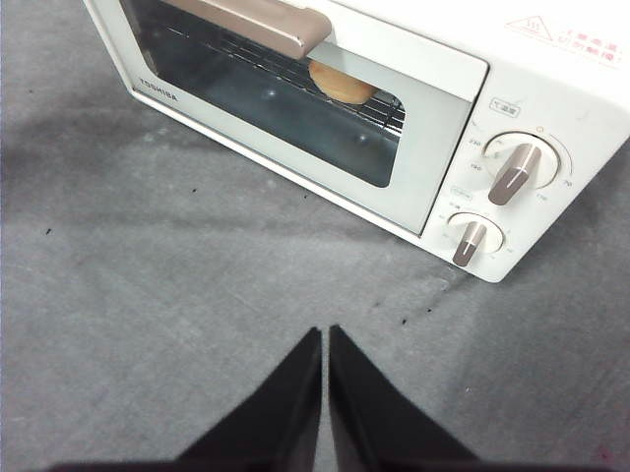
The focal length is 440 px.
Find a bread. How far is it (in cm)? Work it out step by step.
Position in the image: (342, 88)
Edge pixels: (309, 73), (368, 99)
Size in pixels = √((368 − 309)² + (99 − 73)²) = 64 px
True size ≈ 4.2 cm
Distance = focal length × true size / size in pixels = 440 × 4.2 / 64 = 28.9 cm
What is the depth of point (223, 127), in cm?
38.9
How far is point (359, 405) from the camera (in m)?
0.080
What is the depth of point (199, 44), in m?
0.417
